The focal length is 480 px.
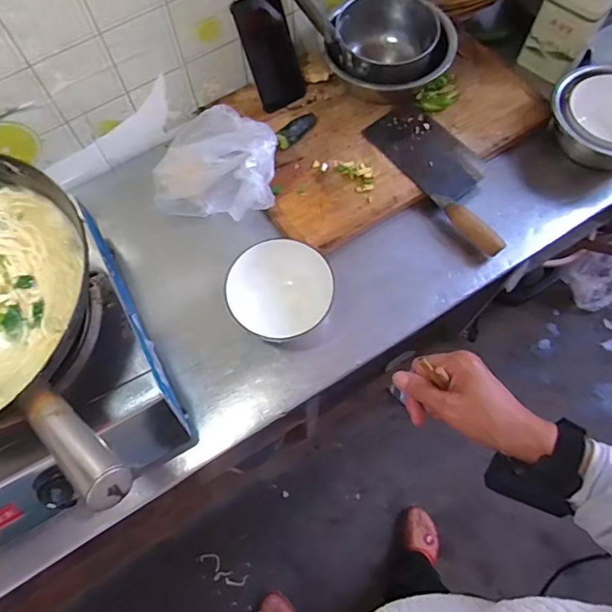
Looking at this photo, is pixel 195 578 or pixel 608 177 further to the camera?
pixel 195 578

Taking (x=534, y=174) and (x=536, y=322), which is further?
(x=536, y=322)

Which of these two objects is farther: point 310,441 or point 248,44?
point 310,441

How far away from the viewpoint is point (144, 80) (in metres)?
0.698

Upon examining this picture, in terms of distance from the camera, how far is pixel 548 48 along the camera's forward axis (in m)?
0.795

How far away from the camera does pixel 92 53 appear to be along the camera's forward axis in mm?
625

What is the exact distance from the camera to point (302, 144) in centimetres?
76.2

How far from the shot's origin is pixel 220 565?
1.214m

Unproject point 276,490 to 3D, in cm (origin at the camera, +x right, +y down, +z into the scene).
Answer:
(-7.9, 47.8, 127.0)

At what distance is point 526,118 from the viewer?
803 mm

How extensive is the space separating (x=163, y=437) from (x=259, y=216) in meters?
0.348

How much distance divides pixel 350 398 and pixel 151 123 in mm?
877

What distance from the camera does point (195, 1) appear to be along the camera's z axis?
2.133 ft

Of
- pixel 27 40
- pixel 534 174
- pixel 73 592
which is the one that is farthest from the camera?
pixel 73 592

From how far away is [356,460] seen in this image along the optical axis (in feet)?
4.342

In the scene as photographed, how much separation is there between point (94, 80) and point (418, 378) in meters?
0.590

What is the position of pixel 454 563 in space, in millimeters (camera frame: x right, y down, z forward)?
(364, 631, 1231)

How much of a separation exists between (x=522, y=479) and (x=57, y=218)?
0.532 meters

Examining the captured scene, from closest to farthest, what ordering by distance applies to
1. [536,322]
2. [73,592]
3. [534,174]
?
[534,174], [73,592], [536,322]

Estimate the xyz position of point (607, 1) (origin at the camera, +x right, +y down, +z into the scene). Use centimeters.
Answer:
(43.8, -44.3, 70.9)

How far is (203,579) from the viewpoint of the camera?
1.201 m

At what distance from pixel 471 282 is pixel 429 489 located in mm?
781

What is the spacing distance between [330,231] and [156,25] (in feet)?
1.225
